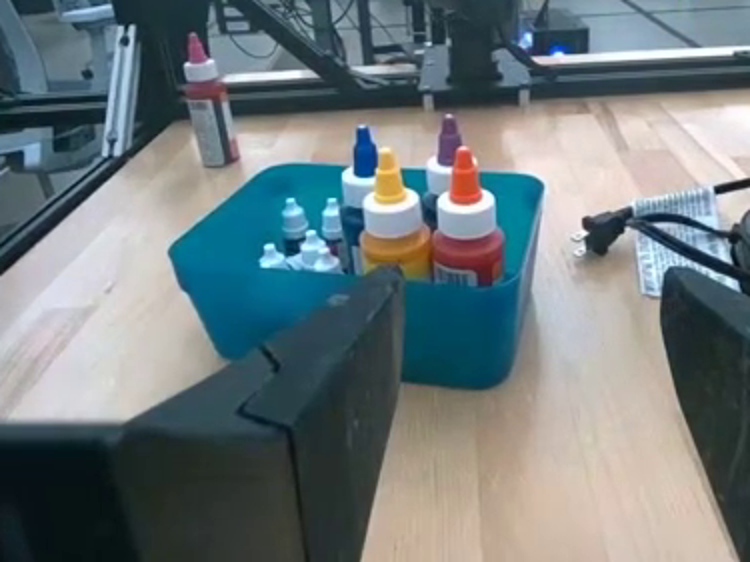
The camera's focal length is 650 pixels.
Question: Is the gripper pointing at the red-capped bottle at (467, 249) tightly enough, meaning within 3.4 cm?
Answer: No.

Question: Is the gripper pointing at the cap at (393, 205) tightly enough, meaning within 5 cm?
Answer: No.

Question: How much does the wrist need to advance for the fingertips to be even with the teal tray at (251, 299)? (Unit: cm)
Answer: About 18.0 cm, forward only.

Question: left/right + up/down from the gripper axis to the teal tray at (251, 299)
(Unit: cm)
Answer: To center the teal tray at (251, 299) on the tool axis, the gripper moves 11.8 cm to the left and 9.5 cm down.

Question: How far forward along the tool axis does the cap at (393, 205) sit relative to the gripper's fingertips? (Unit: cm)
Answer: Something like 18.1 cm.

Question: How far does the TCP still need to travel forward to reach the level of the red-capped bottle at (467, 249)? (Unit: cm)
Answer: That'd be 17.6 cm.

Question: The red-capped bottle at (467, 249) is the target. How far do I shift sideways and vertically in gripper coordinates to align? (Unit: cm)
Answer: Go 1.4 cm to the left and 6.6 cm down.

